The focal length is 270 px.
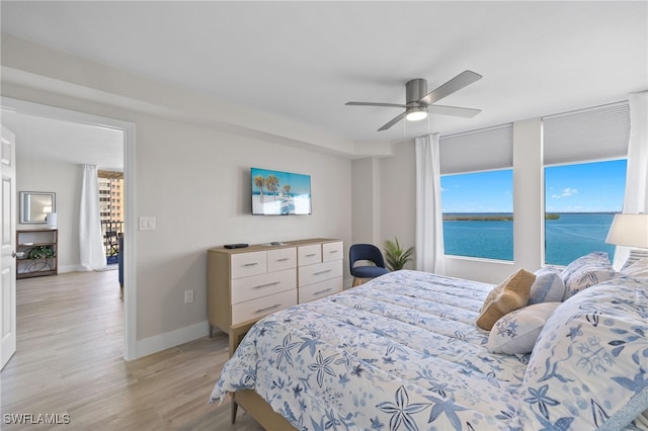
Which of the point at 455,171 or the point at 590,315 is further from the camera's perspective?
the point at 455,171

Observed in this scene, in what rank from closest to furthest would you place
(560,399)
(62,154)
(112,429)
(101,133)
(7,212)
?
(560,399) → (112,429) → (7,212) → (101,133) → (62,154)

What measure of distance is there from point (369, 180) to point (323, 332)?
11.5 feet

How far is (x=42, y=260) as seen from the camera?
18.6ft

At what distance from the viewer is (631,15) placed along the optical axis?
1594 mm

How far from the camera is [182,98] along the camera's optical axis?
2521mm

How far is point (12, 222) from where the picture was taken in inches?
97.9

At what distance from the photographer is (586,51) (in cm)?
193

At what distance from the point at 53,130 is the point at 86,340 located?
3.02m

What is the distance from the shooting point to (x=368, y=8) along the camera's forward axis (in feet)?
5.02

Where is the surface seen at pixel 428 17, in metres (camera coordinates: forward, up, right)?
(1.60, 1.17, 0.62)

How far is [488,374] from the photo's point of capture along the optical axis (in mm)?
1104

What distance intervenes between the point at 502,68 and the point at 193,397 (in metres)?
3.43

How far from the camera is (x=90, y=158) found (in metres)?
5.51

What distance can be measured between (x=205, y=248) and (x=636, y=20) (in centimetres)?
381

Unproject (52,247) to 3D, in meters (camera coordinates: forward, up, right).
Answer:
(5.76, -0.67, -5.75)

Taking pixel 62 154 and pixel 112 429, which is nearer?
pixel 112 429

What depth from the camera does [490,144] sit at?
3.69 m

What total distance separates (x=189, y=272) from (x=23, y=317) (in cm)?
237

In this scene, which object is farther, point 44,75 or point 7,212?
point 7,212

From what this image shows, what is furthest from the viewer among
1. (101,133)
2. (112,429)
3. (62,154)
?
(62,154)

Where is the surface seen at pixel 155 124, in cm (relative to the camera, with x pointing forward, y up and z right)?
(265, 88, -164)

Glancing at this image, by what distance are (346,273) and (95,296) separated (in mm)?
3961
